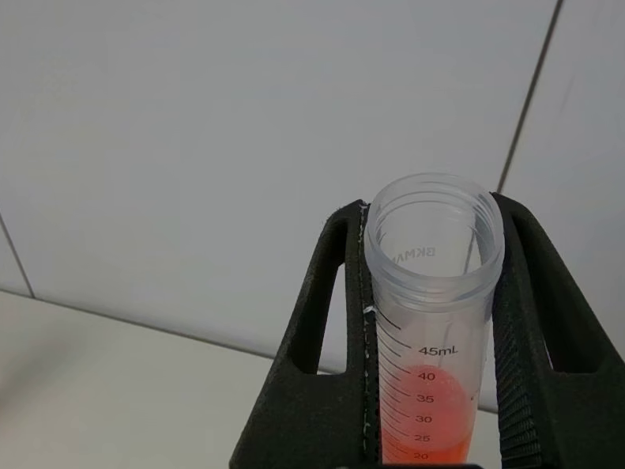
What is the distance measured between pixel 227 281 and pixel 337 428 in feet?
1.254

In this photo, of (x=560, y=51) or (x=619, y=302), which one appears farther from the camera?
(x=619, y=302)

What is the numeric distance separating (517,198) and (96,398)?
14.67 inches

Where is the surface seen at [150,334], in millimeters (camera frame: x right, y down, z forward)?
(-148, 93, 504)

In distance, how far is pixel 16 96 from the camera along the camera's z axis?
1.281ft

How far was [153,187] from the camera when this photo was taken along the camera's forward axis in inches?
16.08

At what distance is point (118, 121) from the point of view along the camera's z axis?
14.91 inches

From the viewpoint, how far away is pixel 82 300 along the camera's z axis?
1.710 ft

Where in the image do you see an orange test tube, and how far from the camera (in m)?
(430, 327), 0.105 m

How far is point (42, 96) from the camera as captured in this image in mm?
384

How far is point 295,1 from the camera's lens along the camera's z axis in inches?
11.43

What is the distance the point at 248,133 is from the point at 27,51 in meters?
0.151

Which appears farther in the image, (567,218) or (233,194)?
(233,194)

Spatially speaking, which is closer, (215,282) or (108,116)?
(108,116)

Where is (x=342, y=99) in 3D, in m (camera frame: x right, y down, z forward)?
(0.019, -0.083, 0.319)

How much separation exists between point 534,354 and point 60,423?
44.3 centimetres

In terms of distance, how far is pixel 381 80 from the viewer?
0.998 ft

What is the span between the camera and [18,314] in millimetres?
522
